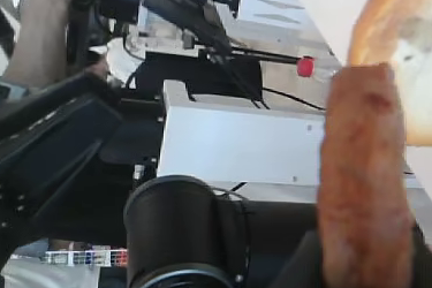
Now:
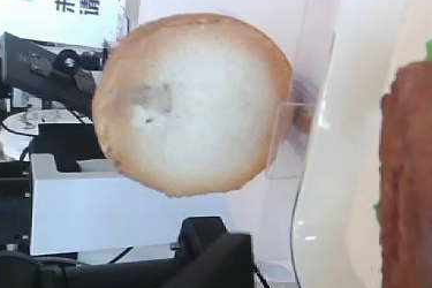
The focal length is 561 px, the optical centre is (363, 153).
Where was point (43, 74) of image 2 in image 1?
[175, 1]
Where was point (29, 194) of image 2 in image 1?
[162, 118]
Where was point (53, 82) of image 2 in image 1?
[184, 10]
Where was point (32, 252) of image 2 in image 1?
[158, 174]
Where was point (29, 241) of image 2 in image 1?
[156, 164]
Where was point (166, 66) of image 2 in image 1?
out of view
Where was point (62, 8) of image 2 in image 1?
out of view
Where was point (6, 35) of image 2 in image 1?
out of view
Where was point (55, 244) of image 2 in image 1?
[179, 169]
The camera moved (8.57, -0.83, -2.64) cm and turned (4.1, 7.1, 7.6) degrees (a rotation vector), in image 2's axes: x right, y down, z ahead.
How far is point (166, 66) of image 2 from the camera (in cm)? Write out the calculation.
Match in image 1: out of view, so can't triangulate
Depth ≈ 25.9 cm
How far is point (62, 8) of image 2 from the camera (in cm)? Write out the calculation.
Match in image 1: out of view, so can't triangulate
Depth ≈ 289.2 cm
